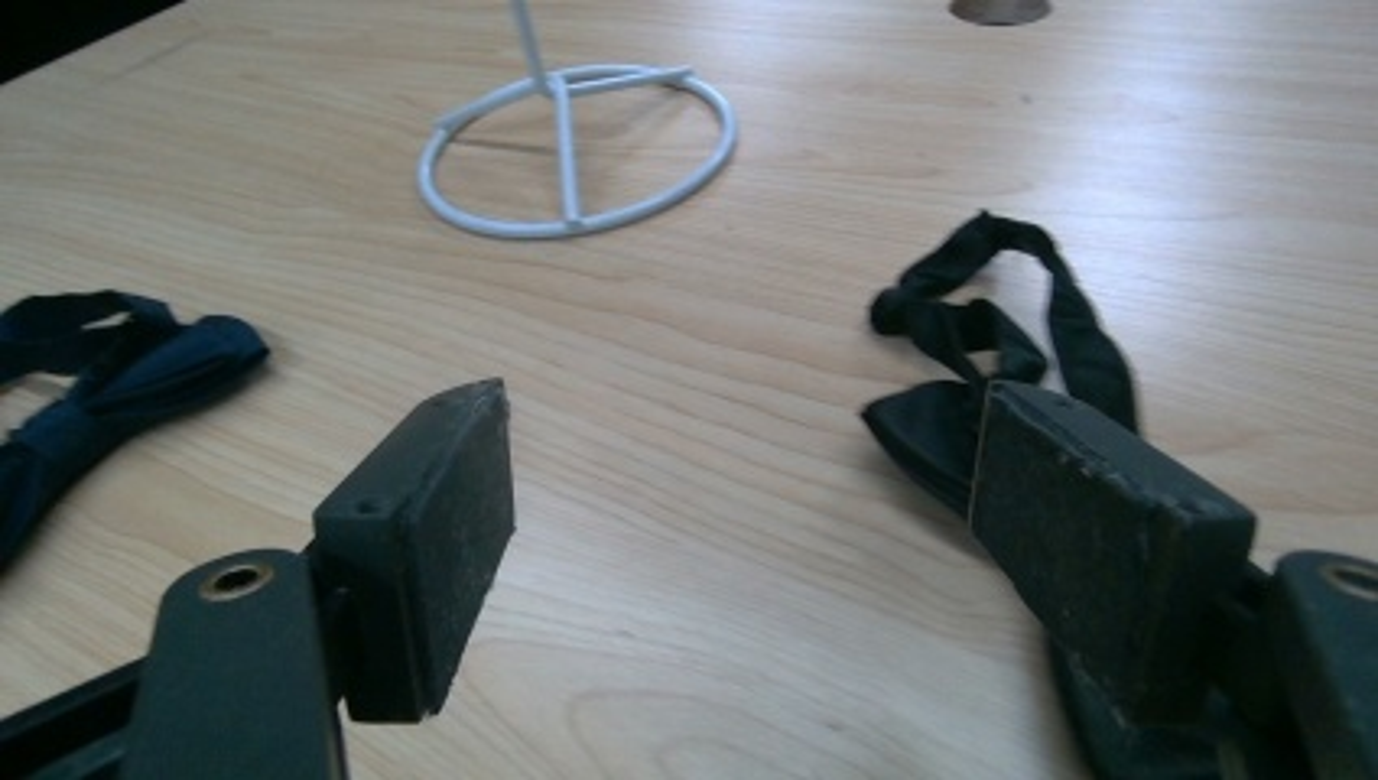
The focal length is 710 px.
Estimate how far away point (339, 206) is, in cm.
29.5
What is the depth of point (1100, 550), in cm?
7.5
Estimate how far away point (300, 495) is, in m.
0.195
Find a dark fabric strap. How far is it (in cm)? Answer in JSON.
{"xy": [924, 417], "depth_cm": 17.2}
